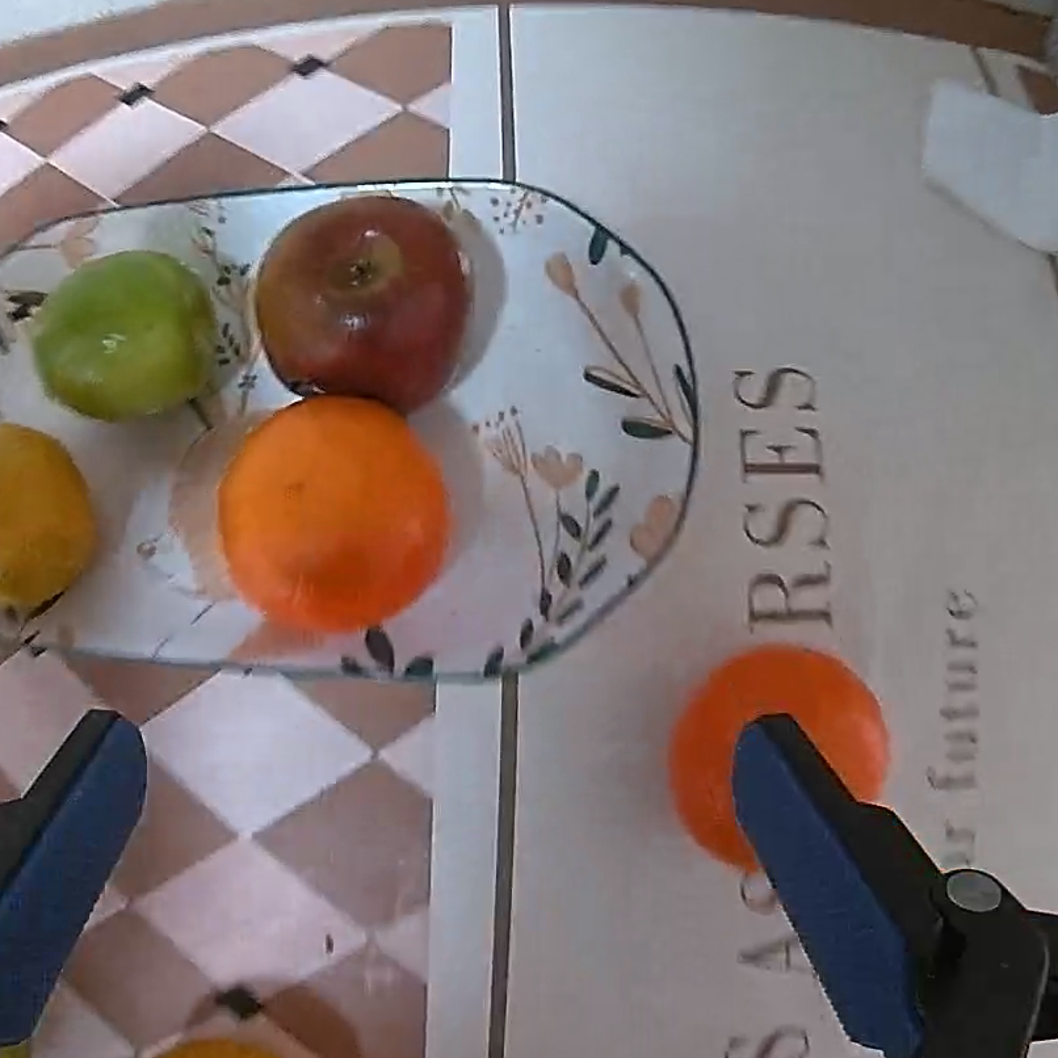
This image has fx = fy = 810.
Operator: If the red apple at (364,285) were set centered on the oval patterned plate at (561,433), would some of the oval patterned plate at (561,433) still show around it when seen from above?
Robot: yes
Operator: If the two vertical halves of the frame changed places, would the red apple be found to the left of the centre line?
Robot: no
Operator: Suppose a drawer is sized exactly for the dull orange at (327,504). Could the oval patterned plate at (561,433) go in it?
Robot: no
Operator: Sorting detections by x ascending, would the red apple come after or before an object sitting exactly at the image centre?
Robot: before
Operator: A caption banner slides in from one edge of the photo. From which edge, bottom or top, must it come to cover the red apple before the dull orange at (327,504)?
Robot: top
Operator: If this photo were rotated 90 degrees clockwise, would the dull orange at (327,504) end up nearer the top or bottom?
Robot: top
